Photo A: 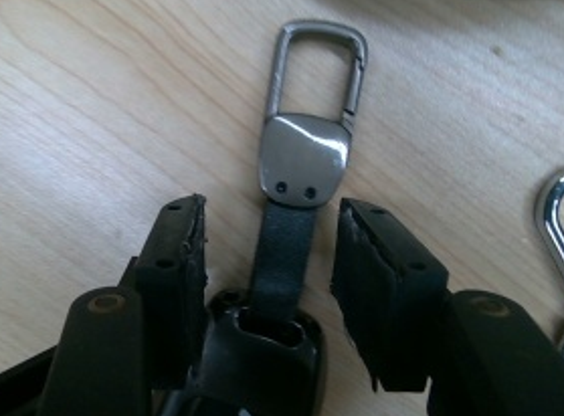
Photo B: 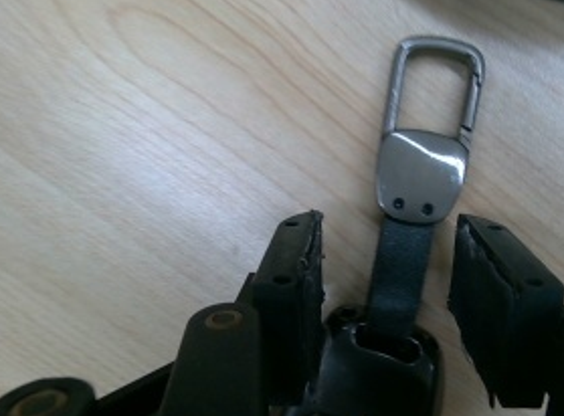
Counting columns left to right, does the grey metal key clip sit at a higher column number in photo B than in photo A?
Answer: yes
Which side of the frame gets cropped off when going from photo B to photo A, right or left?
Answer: left
